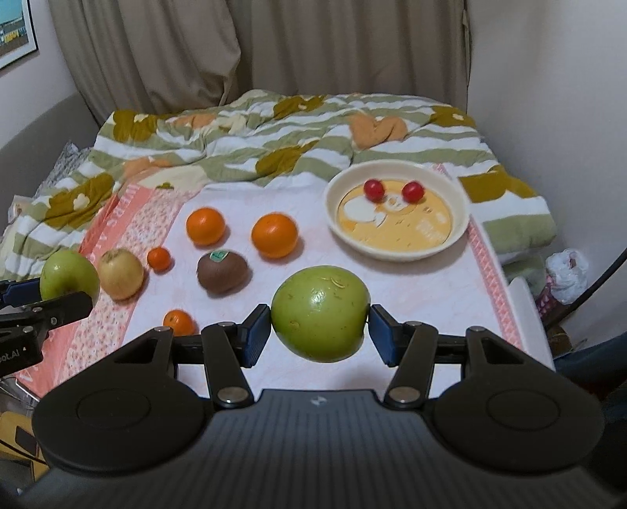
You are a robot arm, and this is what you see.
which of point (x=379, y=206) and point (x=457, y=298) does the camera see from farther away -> It would be point (x=379, y=206).
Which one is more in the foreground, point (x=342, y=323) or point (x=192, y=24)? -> Point (x=342, y=323) is closest.
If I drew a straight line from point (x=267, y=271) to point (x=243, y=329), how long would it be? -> ~25.7 centimetres
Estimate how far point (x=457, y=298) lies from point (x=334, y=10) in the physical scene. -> approx 136.6 centimetres
